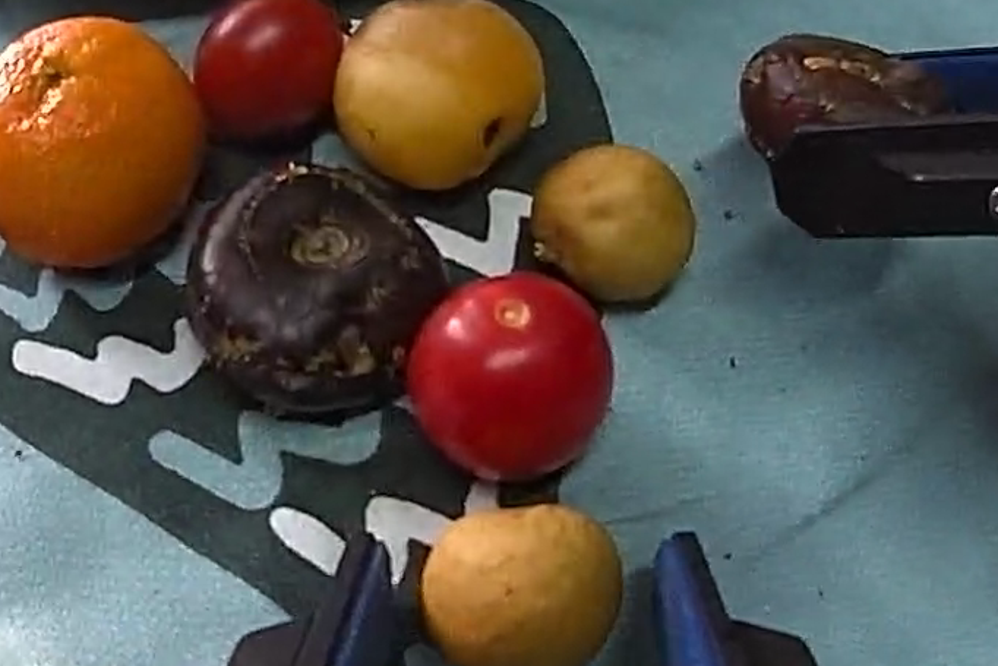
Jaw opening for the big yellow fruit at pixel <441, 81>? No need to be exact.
0.04 m
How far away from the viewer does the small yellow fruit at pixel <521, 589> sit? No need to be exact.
0.11 m
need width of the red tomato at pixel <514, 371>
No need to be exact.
0.03 m
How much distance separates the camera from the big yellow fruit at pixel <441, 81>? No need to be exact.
0.15 m
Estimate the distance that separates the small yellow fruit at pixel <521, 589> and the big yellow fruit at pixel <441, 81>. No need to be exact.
0.09 m
